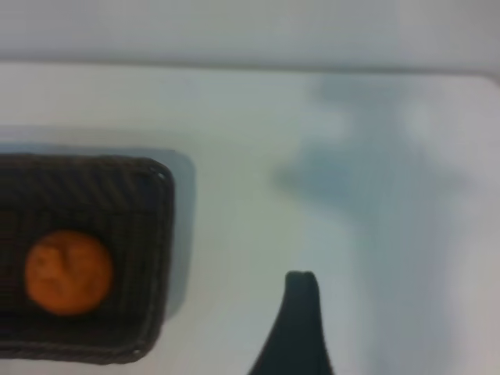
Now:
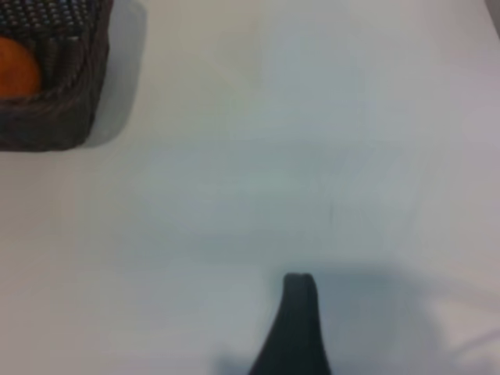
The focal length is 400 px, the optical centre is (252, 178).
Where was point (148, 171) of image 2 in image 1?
[176, 341]
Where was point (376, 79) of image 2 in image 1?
[382, 229]
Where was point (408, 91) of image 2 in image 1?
[411, 245]
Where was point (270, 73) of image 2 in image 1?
[283, 218]
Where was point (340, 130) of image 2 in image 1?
[344, 295]
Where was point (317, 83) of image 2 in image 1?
[327, 233]
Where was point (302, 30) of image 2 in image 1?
[316, 160]
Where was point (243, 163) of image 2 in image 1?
[257, 332]
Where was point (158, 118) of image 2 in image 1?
[183, 276]
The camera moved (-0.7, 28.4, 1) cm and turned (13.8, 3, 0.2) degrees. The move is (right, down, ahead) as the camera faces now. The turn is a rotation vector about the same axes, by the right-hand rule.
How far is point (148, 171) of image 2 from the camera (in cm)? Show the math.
In image 1: (176, 341)
Lens distortion: small
With the camera's turn undone = (176, 341) rotated by (-13.8, -3, -0.2) degrees = (142, 472)
Shift in y = 472 - 171 = 301 px
Pixels from centre = 472 - 178 = 294 px
Depth = (focal length * move down - pixels from centre * move ahead) / shift = (400 * 28.4 - 294 * 1) / 301 = (11360 - 294) / 301 = 11066 / 301 = 36.8 cm
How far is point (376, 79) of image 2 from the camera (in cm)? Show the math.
In image 1: (382, 229)
Lens distortion: small
With the camera's turn undone = (382, 229) rotated by (-13.8, -3, -0.2) degrees = (367, 330)
Shift in y = 330 - 79 = 251 px
Pixels from centre = 330 - 178 = 152 px
Depth = (focal length * move down - pixels from centre * move ahead) / shift = (400 * 28.4 - 152 * 1) / 251 = (11360 - 152) / 251 = 11208 / 251 = 44.7 cm
